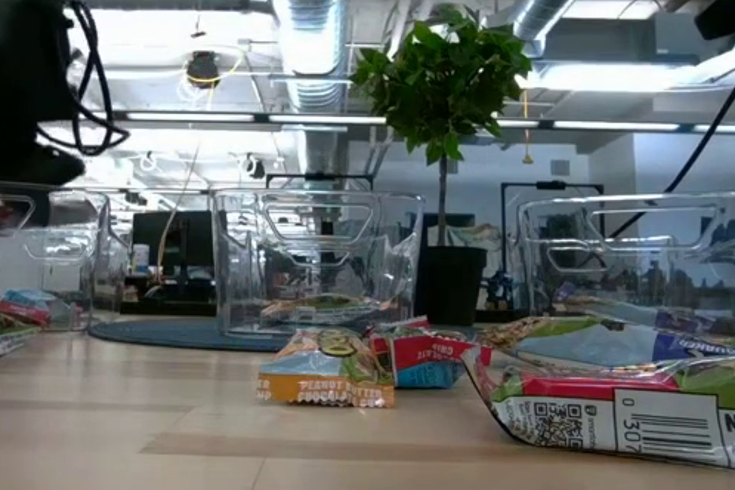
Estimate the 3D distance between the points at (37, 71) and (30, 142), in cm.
11.0
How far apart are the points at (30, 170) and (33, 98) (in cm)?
8.5
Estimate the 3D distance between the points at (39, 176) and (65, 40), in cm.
10.5
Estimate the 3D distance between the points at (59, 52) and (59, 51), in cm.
0.1
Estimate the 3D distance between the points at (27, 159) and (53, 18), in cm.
11.0
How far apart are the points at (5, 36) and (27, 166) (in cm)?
10.3
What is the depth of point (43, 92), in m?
0.42
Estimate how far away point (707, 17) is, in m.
0.19
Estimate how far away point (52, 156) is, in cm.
38.8
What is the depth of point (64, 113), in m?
0.45
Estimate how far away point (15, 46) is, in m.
0.32
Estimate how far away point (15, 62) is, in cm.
32.0
